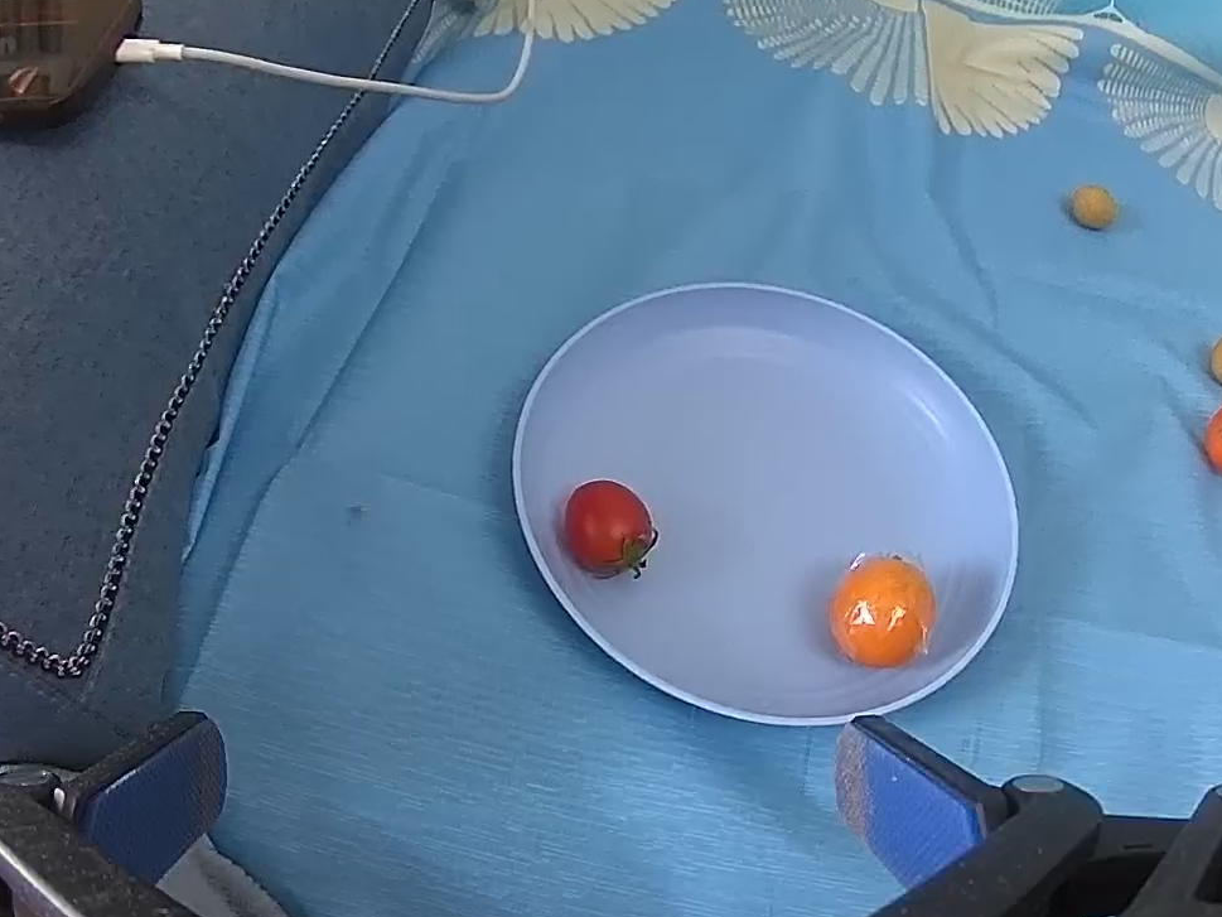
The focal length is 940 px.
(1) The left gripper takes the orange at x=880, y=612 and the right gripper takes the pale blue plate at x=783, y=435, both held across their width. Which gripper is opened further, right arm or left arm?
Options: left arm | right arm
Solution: right arm
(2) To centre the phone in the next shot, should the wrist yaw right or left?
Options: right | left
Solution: left
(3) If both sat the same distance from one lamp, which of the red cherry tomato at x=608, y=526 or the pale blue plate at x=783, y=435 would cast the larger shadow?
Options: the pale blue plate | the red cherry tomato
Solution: the pale blue plate
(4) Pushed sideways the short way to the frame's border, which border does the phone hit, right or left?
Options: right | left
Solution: left
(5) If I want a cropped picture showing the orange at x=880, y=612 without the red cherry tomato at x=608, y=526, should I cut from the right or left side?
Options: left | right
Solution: left
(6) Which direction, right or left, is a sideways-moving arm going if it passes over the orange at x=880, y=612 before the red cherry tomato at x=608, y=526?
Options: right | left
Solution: left
